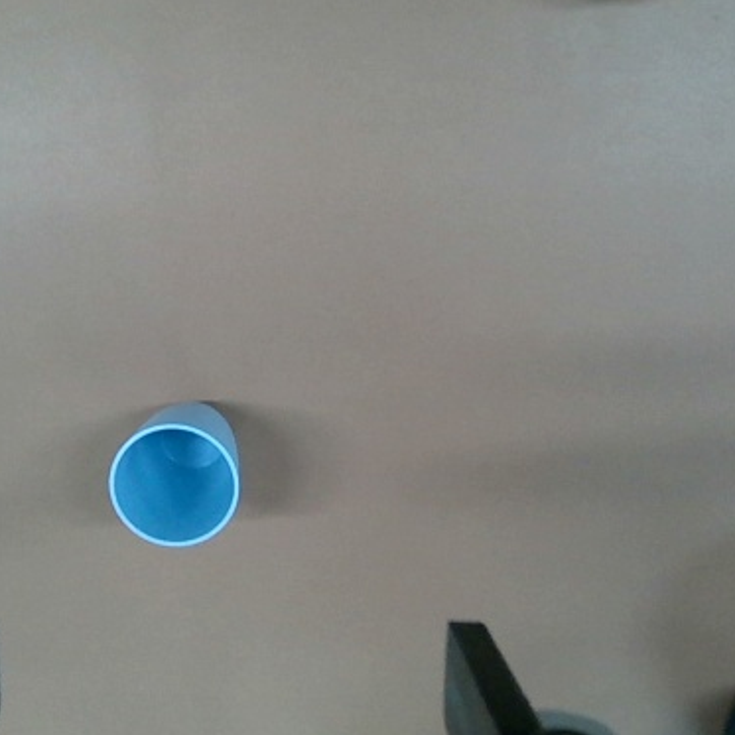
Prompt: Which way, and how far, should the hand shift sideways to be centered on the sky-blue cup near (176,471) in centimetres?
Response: Left 5.9 centimeters.

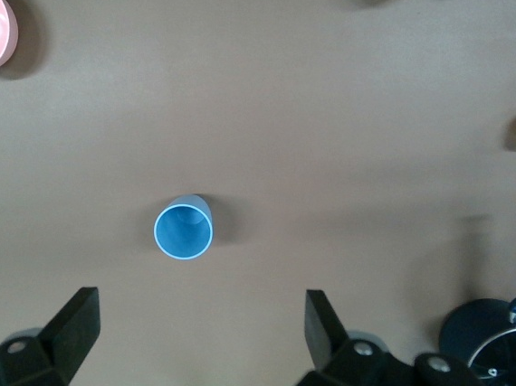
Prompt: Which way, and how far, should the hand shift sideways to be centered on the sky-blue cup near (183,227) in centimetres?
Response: Left 5.7 centimeters.

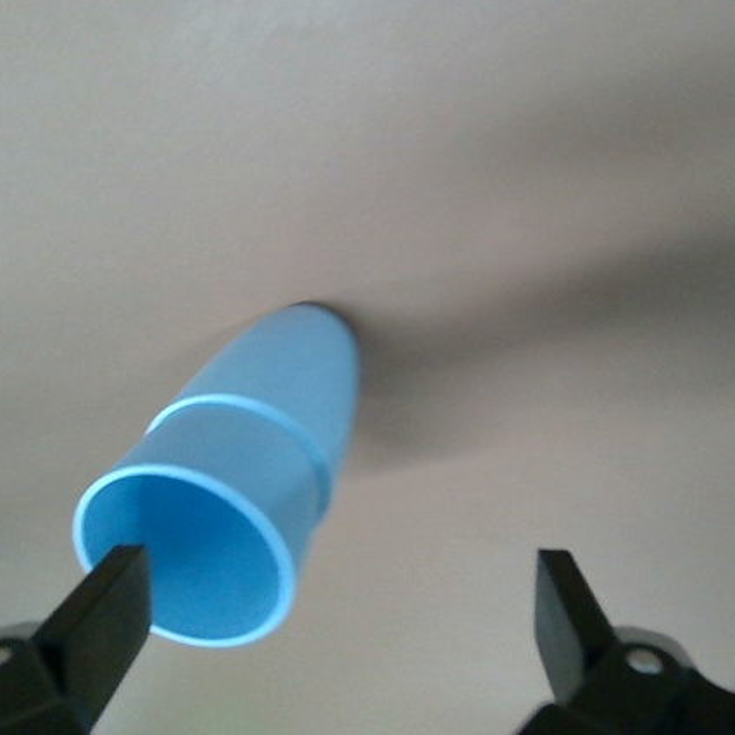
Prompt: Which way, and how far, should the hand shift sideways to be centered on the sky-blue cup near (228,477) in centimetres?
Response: Left 3.7 centimeters.

